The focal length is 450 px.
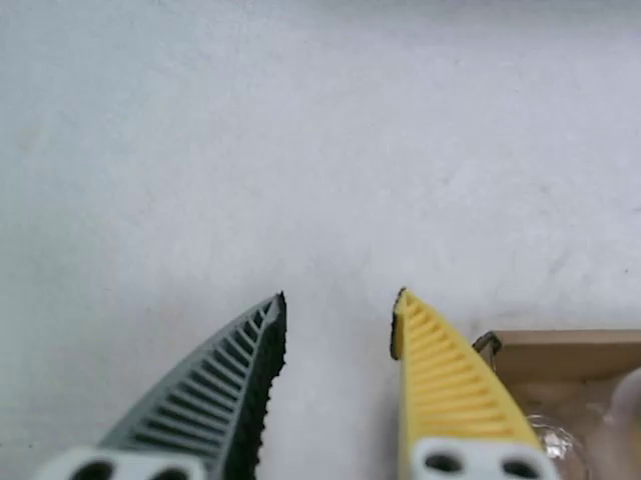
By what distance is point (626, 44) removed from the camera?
32.5 centimetres

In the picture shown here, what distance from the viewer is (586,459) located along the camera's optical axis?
0.172 metres

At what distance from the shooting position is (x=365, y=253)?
0.768 feet

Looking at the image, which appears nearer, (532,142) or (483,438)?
(483,438)

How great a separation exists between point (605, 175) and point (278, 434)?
226 mm

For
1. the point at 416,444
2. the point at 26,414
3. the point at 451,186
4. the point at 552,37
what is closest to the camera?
the point at 416,444

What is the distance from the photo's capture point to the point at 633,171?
0.259 meters

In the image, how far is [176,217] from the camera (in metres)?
0.249

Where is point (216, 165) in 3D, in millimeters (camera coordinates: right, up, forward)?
(-63, 46, 271)

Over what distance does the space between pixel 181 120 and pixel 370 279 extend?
6.49 inches

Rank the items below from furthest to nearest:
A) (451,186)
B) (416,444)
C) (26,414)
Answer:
(451,186)
(26,414)
(416,444)

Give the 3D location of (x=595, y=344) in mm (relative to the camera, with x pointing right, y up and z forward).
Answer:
(93, -35, 154)

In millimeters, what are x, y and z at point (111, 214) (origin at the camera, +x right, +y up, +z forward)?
(-116, 15, 251)

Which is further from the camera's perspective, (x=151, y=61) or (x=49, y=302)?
(x=151, y=61)

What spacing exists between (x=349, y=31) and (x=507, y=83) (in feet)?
0.404

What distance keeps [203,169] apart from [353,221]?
9.6cm

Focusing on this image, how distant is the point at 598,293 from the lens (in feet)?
0.716

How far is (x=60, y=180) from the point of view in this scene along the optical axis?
266 millimetres

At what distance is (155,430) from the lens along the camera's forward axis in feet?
0.272

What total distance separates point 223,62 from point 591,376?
0.294 metres

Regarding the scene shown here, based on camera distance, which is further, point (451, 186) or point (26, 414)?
point (451, 186)

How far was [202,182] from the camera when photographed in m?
0.263

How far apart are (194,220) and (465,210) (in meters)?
0.148
